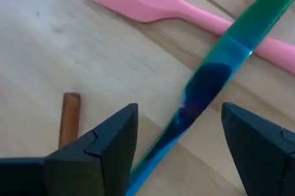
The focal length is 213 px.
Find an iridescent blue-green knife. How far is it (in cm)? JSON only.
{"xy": [230, 59], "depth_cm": 12.9}
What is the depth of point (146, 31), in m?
0.15
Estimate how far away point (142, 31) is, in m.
0.15
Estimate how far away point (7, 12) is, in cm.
16.3
